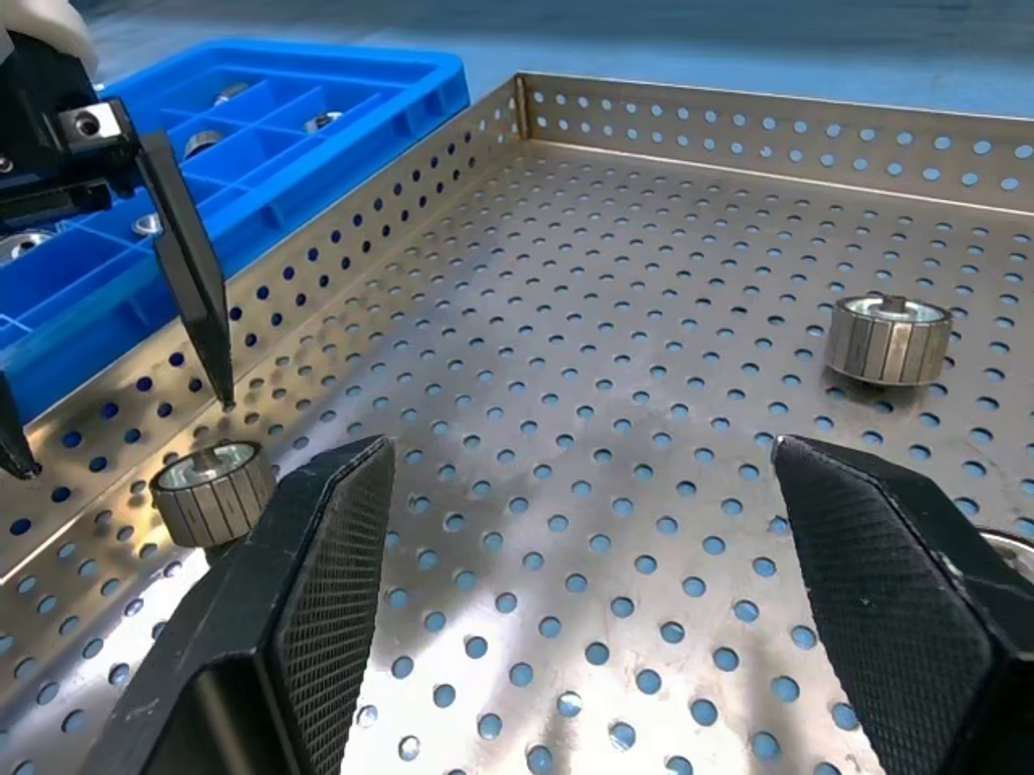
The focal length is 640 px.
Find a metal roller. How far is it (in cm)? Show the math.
Position in the image: (889, 339)
Endpoints: (879, 382), (897, 295)
Apparent size = sqrt((897 - 879)^2 + (382 - 295)^2) = 89 px
Physical size: about 3.0 cm
Depth = focal length * physical size / apparent size = 640 * 3.0 / 89 = 21.6 cm
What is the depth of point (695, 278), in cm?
28.4
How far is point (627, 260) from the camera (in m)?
0.302
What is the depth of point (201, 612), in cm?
6.0
